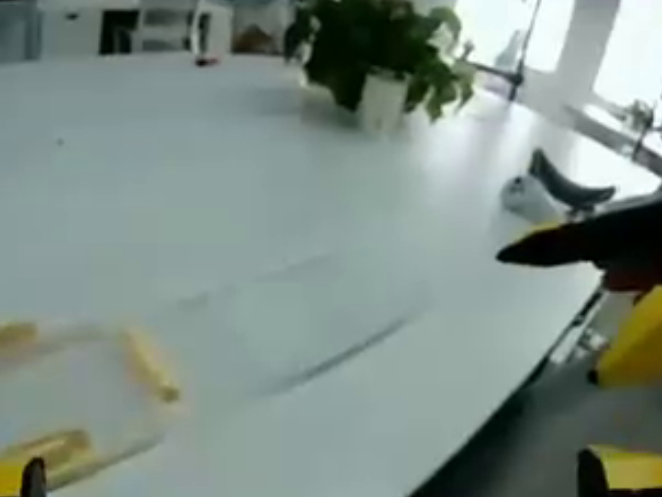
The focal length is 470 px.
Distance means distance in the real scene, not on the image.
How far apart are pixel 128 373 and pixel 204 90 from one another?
76.5cm

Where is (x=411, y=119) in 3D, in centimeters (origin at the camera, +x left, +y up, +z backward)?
(-19.2, 30.7, -106.8)

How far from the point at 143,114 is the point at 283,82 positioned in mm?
497

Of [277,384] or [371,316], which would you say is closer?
[277,384]

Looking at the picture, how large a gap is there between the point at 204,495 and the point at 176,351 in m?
0.116

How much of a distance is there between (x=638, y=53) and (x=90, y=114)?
5.854m

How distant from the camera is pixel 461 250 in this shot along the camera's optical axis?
55.0cm

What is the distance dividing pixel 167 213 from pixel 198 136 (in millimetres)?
246

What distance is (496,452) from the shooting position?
0.297 metres

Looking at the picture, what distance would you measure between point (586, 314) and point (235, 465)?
0.462 meters

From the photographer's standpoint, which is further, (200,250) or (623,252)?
(200,250)

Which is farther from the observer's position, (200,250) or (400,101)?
(400,101)

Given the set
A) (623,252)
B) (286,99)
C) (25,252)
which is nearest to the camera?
(623,252)

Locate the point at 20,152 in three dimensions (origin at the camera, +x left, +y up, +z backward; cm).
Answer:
(40.9, 12.7, -50.7)

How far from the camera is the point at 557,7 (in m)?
4.805

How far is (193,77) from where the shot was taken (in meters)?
0.998

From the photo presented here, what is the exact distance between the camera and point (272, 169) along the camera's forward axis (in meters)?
0.628

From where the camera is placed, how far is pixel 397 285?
453 mm

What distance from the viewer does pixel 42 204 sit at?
1.376 ft

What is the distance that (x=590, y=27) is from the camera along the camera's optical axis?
4612mm

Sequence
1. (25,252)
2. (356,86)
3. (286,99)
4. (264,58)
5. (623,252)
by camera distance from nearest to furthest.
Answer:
1. (623,252)
2. (25,252)
3. (356,86)
4. (286,99)
5. (264,58)

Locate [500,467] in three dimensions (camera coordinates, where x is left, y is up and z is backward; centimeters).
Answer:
(-11.8, -15.1, -28.1)

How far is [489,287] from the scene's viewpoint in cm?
49.2
